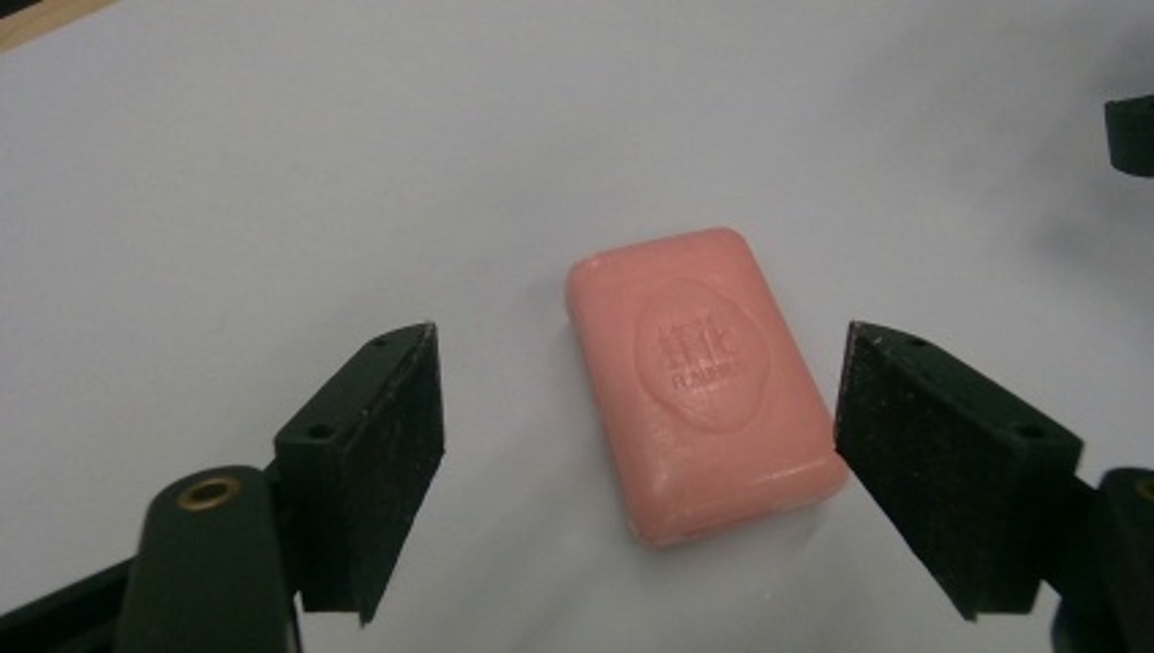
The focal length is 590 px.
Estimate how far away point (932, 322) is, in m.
0.179
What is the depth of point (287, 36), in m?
0.256
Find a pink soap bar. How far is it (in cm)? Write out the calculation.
Position in the image: (714, 414)
Opposite edges: (663, 240), (746, 519)
Apparent span = sqrt((746 - 663)^2 + (519 - 240)^2) = 291 px
True span: about 7.5 cm
Depth = focal length * true span / apparent span = 590 * 7.5 / 291 = 15.2 cm
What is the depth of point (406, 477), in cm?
8.3
